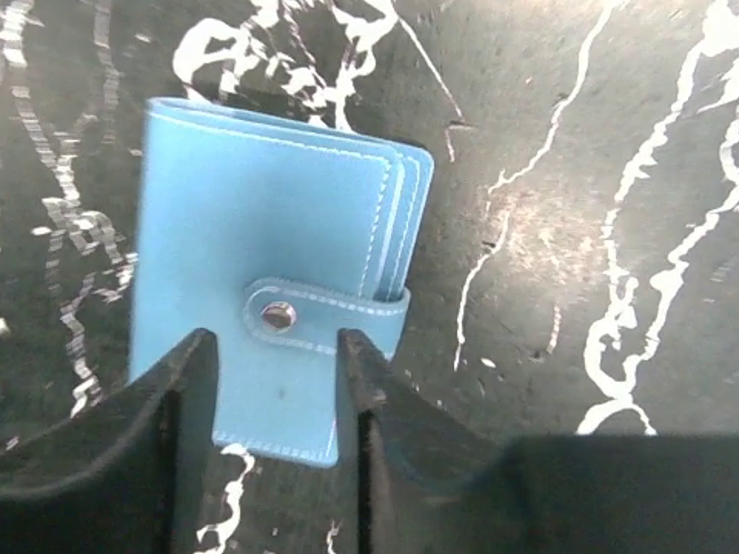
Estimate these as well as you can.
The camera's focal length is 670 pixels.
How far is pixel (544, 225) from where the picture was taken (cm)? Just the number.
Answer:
20.0
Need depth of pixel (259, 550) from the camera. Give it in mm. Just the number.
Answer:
257
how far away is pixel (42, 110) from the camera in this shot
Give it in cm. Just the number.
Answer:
19.2
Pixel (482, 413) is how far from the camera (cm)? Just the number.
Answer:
22.6
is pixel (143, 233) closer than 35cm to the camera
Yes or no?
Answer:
yes
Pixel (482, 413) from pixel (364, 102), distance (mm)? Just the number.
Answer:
109
